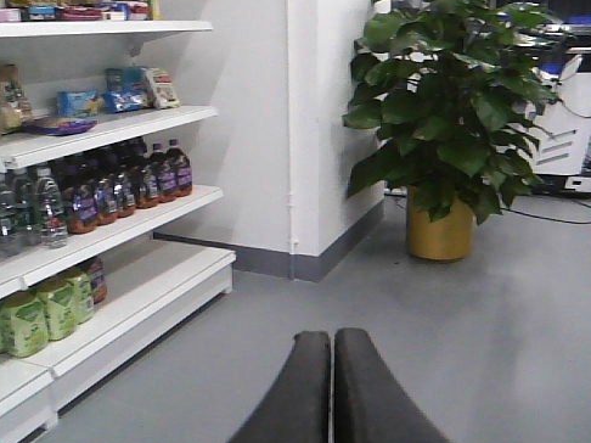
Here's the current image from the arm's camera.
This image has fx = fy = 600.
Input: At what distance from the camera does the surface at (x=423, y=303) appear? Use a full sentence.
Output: The surface at (x=423, y=303) has a depth from the camera of 2.23 m.
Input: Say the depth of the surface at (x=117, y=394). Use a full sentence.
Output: Seen from the camera, the surface at (x=117, y=394) lies at a depth of 1.77 m.
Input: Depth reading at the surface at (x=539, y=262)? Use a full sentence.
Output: The photo places the surface at (x=539, y=262) at a depth of 2.57 m.
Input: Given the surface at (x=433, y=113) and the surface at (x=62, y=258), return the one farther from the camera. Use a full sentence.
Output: Comparing the surface at (x=433, y=113) with the surface at (x=62, y=258), the object at greater depth is the surface at (x=433, y=113).
